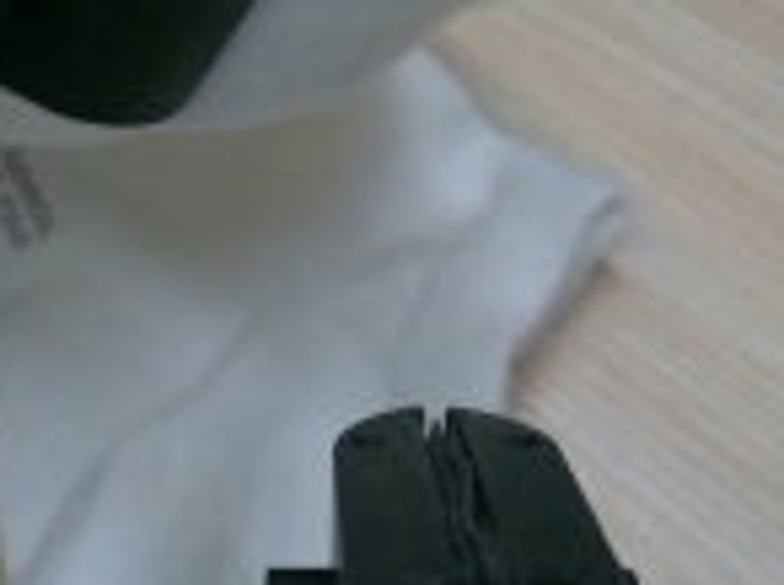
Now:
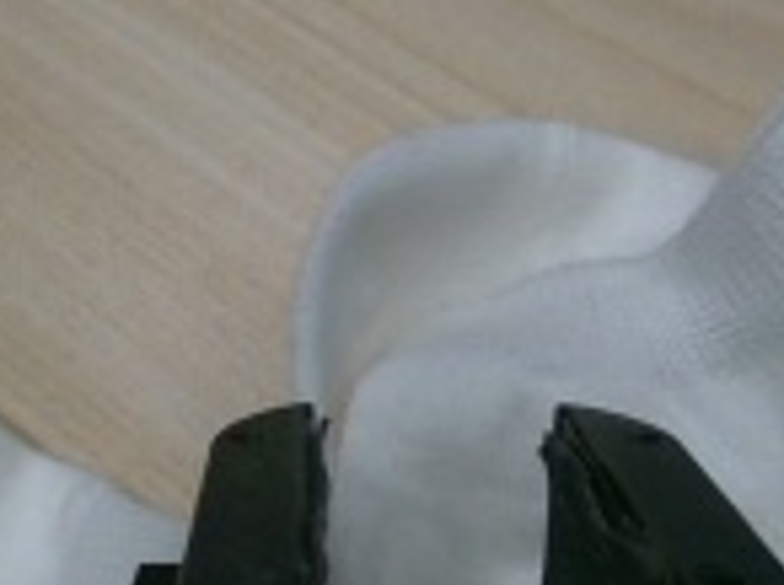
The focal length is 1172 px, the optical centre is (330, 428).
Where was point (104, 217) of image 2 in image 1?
[565, 112]
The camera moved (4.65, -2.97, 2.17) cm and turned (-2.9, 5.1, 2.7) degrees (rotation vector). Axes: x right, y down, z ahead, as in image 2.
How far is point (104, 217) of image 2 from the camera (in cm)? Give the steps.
Same point in image 1: (565, 112)
Lens distortion: small
Corrected for the turn = (565, 112) rotated by (2.9, -5.1, -2.7) degrees = (444, 44)
Disparity in x = 444 - 104 = 340 px
Pixels from centre = 444 - 330 = 114 px
Depth = (focal length · move right - pixels from centre · move ahead) / disparity = (1172 · 4.65 - 114 · 2.17) / 340 = (5449.8 - 247.38) / 340 = 5202.42 / 340 = 15.3 cm
